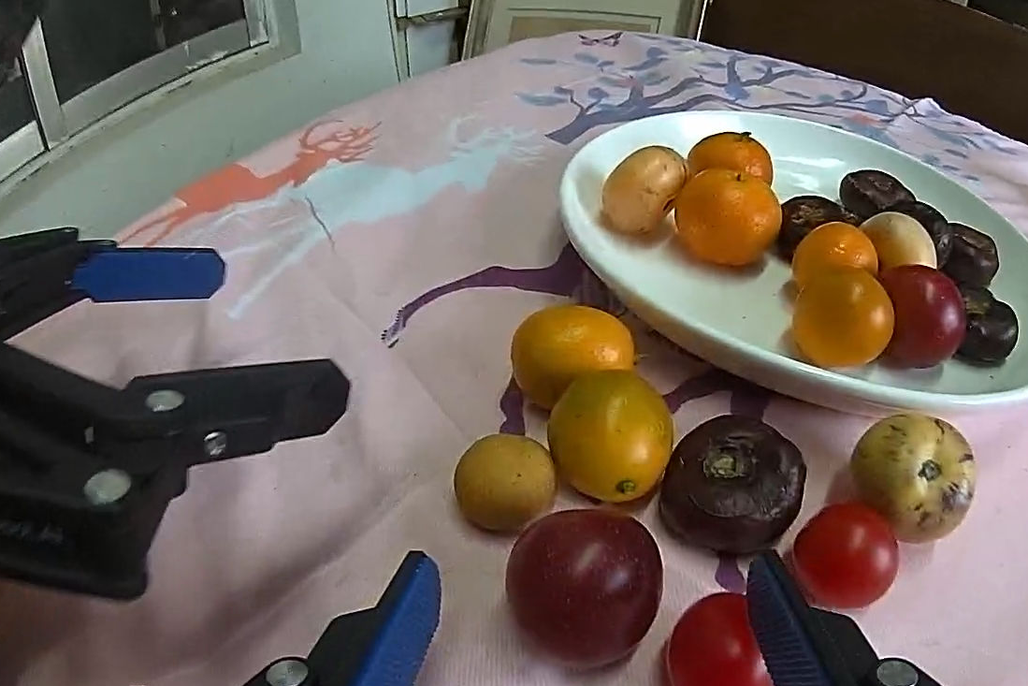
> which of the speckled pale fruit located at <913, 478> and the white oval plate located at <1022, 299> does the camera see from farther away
That's the white oval plate.
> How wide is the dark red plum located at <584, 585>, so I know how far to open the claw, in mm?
About 36 mm, judging by the image.
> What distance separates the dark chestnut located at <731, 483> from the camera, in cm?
The camera is 15.8 cm from the dark chestnut located at <731, 483>.
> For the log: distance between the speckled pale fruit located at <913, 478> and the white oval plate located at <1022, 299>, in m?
About 0.171 m apart.
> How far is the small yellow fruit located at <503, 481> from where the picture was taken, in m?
Depth: 0.153 m.
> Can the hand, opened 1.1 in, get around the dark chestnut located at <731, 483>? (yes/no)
no
